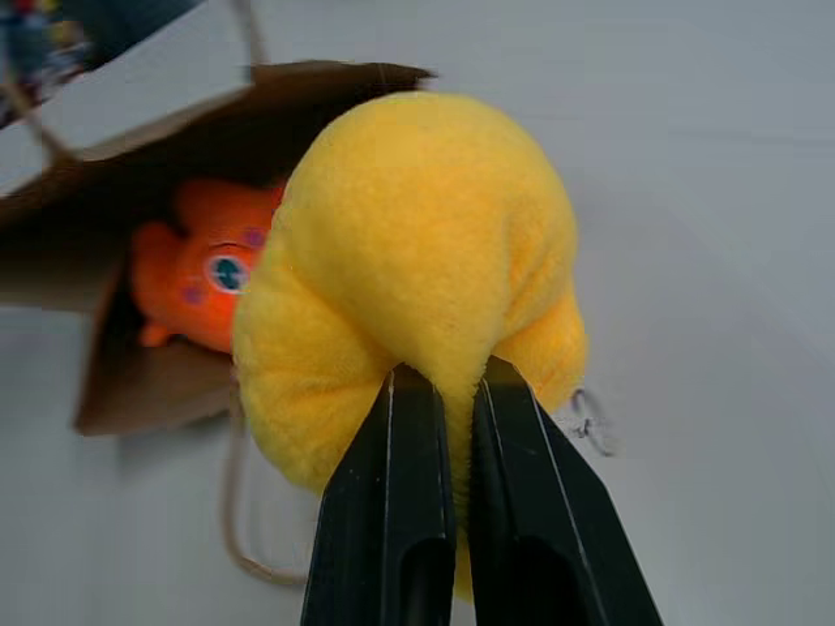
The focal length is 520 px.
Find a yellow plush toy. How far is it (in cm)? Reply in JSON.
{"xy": [422, 247], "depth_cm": 8.3}
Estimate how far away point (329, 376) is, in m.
0.10
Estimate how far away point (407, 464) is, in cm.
6.5
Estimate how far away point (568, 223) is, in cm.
10.6
